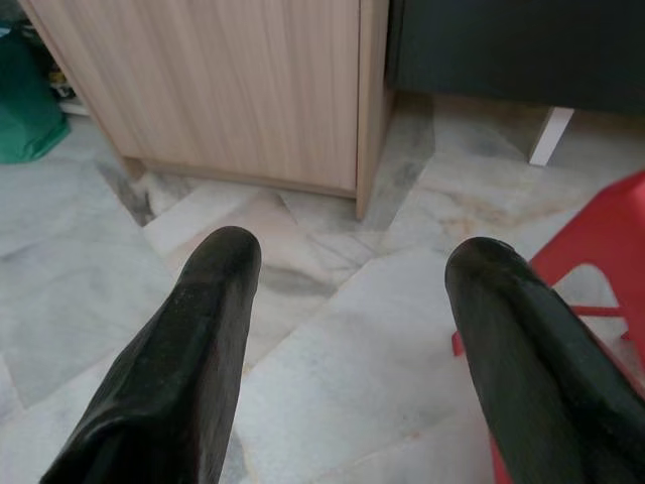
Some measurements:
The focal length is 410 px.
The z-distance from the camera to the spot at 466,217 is 856 mm.
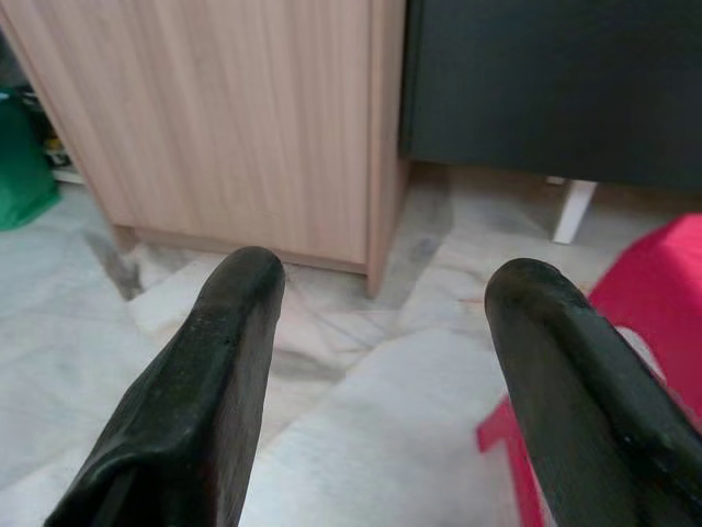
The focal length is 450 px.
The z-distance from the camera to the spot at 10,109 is 957 mm.
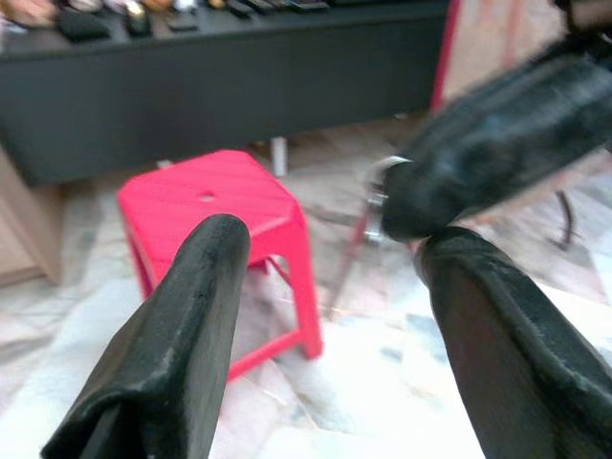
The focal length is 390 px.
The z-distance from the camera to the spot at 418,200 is 96 mm.
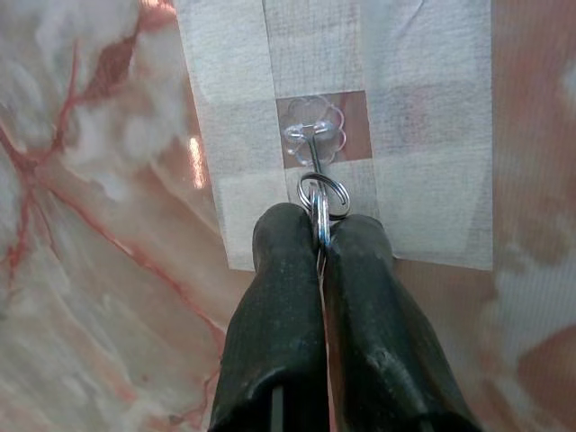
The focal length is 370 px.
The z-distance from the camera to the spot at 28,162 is 180 mm.
